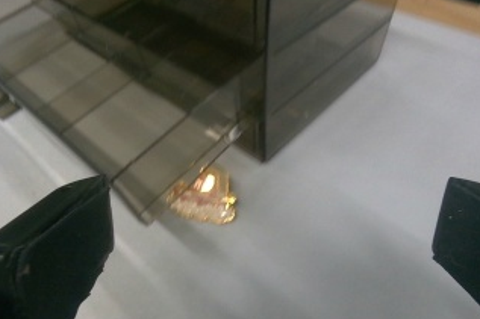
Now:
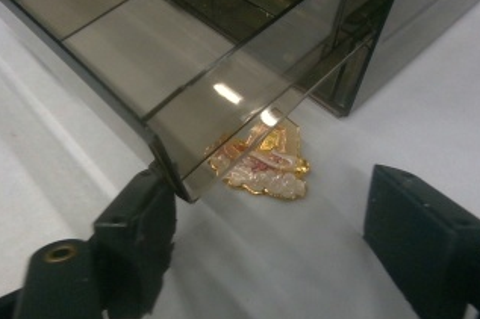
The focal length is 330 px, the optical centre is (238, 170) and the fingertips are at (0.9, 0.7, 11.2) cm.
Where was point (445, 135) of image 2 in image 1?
[336, 169]
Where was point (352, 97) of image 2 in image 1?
[264, 149]
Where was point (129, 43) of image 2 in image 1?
[117, 122]
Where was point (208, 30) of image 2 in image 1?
[170, 107]
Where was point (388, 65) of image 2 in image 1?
[298, 120]
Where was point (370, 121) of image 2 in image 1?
[283, 164]
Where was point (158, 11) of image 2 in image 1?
[138, 96]
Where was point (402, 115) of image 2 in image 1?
[306, 157]
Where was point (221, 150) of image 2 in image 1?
[172, 189]
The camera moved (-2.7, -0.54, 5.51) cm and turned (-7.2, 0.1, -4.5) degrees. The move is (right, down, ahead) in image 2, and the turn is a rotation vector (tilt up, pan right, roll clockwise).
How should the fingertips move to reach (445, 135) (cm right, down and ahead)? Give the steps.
Same point in image 1: (336, 169)
Lens distortion: small
Corrected for the turn = (336, 169) rotated by (7.2, -0.1, 4.5) degrees = (337, 135)
Disparity in x = 337 − 445 = -108 px
Pixels from centre = 337 − 238 = 99 px
Depth = (focal length × move right − pixels from centre × move ahead) ÷ disparity = (330 × (-2.7) − 99 × 5.51) ÷ (-108) = (-891 − 545.49) ÷ (-108) = -1436.49 ÷ (-108) = 13.3 cm
Right of the camera = (x − centre x) × depth ÷ focal length = (445 − 238) × 13.3 ÷ 330 = 8.3 cm
Down from the camera = (y − centre y) × depth ÷ focal length = (135 − 170) × 13.3 ÷ 330 = -1.4 cm
Offset = (right, down, depth) − fingertips = (8.3, -1.4, 13.3) − (0.9, 0.7, 11.2) = (7.4, -2.1, 2.1) cm
Between the fingers? no
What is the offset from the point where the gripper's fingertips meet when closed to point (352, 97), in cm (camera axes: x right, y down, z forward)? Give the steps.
Same point in image 1: (264, 149)
Lens distortion: small
Corrected for the turn = (264, 149) rotated by (7.2, -0.1, 4.5) degrees = (267, 109)
Disparity in x = 267 − 352 = -85 px
Pixels from centre = 267 − 238 = 29 px
Depth = (focal length × move right − pixels from centre × move ahead) ÷ disparity = (330 × (-2.7) − 29 × 5.51) ÷ (-85) = (-891 − 159.79) ÷ (-85) = -1050.79 ÷ (-85) = 12.4 cm
Right of the camera = (x − centre x) × depth ÷ focal length = (352 − 238) × 12.4 ÷ 330 = 4.3 cm
Down from the camera = (y − centre y) × depth ÷ focal length = (97 − 170) × 12.4 ÷ 330 = -2.7 cm
Offset = (right, down, depth) − fingertips = (4.3, -2.7, 12.4) − (0.9, 0.7, 11.2) = (3.4, -3.4, 1.2) cm
Between the fingers? no
